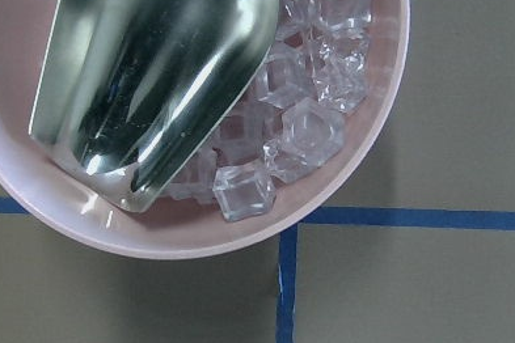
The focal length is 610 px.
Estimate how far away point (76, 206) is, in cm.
28.8
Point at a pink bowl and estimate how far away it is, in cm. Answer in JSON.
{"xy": [3, 131], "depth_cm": 28.2}
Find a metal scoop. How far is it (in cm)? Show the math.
Position in the image: (164, 21)
Edges: (55, 10), (263, 60)
Span in the image = √((263 − 55)² + (60 − 10)²) = 214 px
True span ≈ 9.9 cm
Distance = focal length × true span / span in the image = 610 × 9.9 / 214 = 28.2 cm
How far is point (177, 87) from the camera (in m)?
0.272
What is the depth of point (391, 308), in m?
0.333
